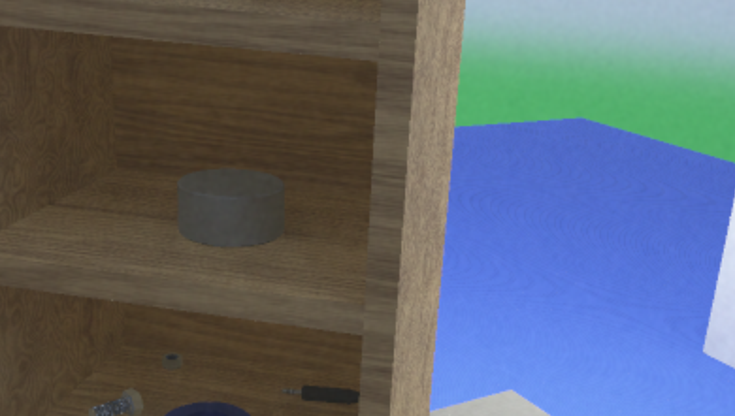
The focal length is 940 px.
Question: Estimate how far from the lens pixel column 400, row 49 is. Give it in cm. Digits only.
Answer: 41.4

Question: Estimate how far from the lens pixel column 347, row 313 is. Give it in cm. Digits only.
Answer: 45.5

Question: Estimate how far from the lens the plug at column 325, row 394 is. Give it in cm. Digits only.
Answer: 62.0

